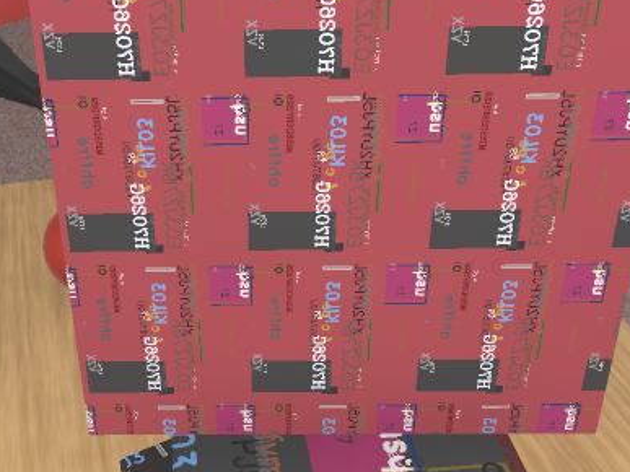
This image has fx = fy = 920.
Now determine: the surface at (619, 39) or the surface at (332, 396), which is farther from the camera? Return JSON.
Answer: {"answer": "surface at (332, 396)"}
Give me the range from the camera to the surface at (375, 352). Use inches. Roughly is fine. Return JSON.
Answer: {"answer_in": 14}
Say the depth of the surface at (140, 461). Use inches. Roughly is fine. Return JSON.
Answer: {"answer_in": 18}
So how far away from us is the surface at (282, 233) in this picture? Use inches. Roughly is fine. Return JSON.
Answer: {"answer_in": 13}
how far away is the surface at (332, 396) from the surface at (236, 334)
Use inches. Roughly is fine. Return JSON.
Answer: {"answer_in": 2}
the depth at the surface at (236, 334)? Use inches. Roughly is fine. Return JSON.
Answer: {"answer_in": 13}
